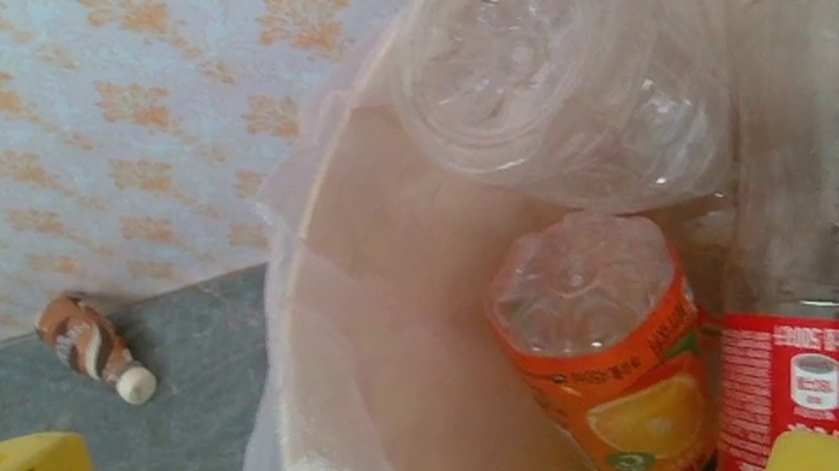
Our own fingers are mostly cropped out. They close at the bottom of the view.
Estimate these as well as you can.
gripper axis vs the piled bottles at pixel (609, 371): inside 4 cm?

no

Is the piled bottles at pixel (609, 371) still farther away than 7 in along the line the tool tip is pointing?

no

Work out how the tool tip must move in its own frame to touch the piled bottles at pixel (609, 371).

5.1 cm right, 5.0 cm down and 8.0 cm forward

